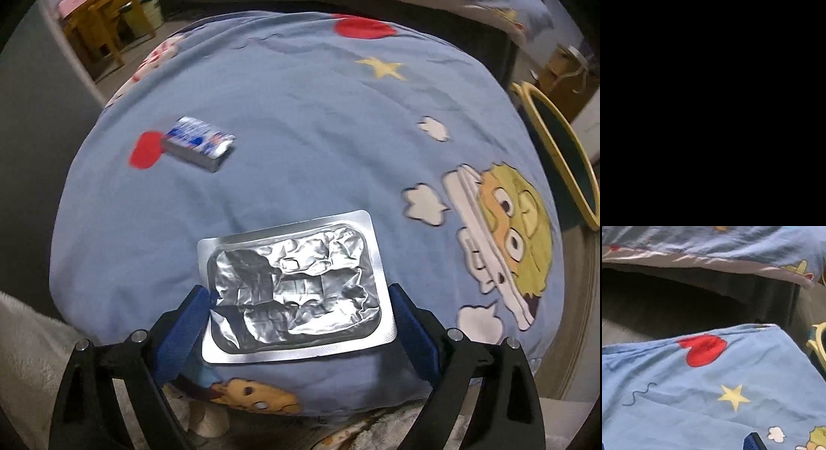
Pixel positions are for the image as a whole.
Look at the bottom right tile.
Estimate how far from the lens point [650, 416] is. 32 cm
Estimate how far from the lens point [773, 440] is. 34 cm
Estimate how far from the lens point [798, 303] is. 124 cm
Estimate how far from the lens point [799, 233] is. 56 cm
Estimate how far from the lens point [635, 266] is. 75 cm
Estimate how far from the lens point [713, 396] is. 37 cm
